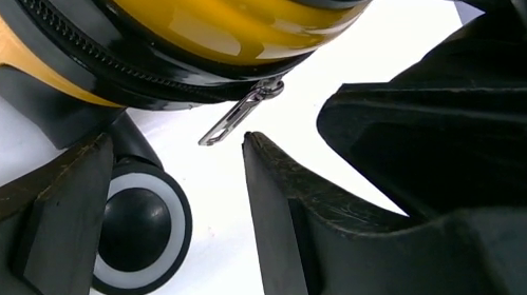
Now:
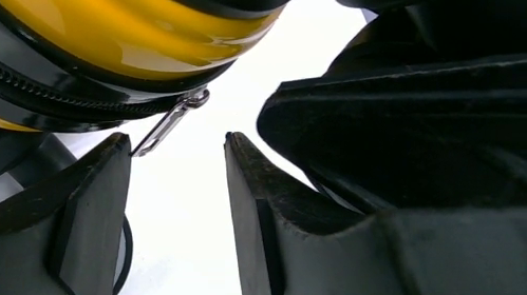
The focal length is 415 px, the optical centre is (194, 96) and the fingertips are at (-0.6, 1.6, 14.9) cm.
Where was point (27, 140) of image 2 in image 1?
[103, 115]
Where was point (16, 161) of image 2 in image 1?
[89, 134]
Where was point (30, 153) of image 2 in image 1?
[103, 128]
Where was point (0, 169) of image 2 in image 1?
[74, 140]
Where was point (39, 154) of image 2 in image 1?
[112, 130]
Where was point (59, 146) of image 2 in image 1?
[130, 125]
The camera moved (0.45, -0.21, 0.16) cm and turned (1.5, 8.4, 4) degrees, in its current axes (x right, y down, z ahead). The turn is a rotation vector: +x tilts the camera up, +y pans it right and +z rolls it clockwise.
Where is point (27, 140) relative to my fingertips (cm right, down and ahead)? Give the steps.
Match in image 1: (103, 115)
Lens distortion: small, but the point shifts too little to triangulate reliably
Depth by eye ≈ 17.2 cm
Right of the camera = (x − centre x) × depth / focal length = (27 − 194) × 17.2 / 415 = -6.9 cm
Down from the camera = (y − centre y) × depth / focal length = (140 − 96) × 17.2 / 415 = 1.8 cm
Offset = (right, down, depth) − fingertips = (-6.9, 1.8, 17.2) − (-0.6, 1.6, 14.9) = (-6.3, 0.2, 2.3) cm
Would closing now pinch that exact spot? no
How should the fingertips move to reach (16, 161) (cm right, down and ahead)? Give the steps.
Match in image 1: (89, 134)
Lens distortion: small, but the point shifts too little to triangulate reliably
Depth by eye ≈ 17.4 cm
Right of the camera = (x − centre x) × depth / focal length = (16 − 194) × 17.4 / 415 = -7.5 cm
Down from the camera = (y − centre y) × depth / focal length = (161 − 96) × 17.4 / 415 = 2.7 cm
Offset = (right, down, depth) − fingertips = (-7.5, 2.7, 17.4) − (-0.6, 1.6, 14.9) = (-6.9, 1.1, 2.5) cm
Would closing now pinch that exact spot? no
